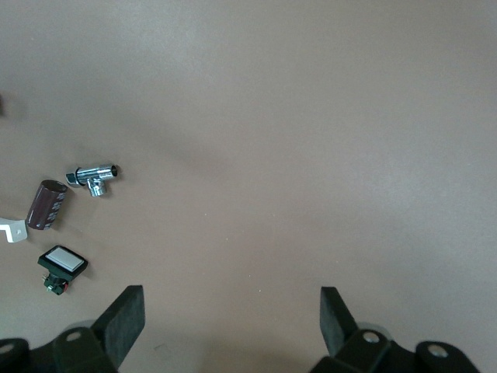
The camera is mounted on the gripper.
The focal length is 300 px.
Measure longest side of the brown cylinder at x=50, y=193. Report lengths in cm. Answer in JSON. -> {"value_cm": 6.5}
